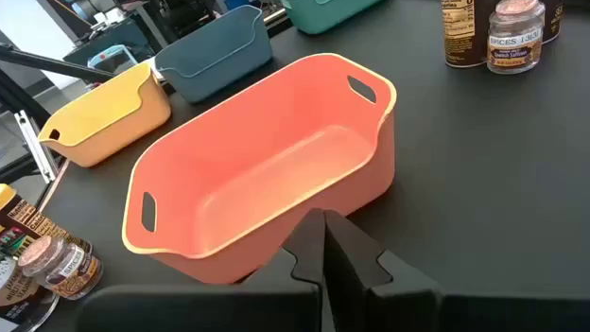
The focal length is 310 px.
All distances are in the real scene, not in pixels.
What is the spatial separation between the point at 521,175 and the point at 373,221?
0.104 m

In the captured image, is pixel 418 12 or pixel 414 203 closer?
pixel 414 203

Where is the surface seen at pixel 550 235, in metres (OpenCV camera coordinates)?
(0.147, 0.040, 0.174)

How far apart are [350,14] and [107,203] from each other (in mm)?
493

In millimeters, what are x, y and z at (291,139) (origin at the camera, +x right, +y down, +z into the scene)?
(-3, -28, 323)

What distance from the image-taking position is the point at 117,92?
0.576 metres

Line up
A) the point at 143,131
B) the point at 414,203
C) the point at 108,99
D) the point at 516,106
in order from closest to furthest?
the point at 414,203
the point at 516,106
the point at 143,131
the point at 108,99

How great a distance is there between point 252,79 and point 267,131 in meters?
0.242

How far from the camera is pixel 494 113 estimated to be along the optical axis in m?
0.258

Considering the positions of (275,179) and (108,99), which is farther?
(108,99)

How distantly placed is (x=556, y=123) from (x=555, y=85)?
0.166 ft

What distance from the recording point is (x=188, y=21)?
0.593 metres

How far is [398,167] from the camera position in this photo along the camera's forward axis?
0.257m

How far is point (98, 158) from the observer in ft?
1.671

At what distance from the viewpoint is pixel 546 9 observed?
277mm

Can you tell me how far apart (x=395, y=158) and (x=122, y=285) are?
0.906 feet

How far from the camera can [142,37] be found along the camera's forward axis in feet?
7.611

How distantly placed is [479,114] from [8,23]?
579.1 cm

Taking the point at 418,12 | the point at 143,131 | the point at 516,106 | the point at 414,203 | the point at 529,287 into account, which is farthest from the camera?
the point at 143,131

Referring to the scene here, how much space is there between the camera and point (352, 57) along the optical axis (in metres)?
0.440

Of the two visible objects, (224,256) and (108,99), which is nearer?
(224,256)

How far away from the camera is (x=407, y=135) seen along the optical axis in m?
0.280

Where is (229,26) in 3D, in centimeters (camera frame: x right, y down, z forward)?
(-12.6, -26.9, 58.8)
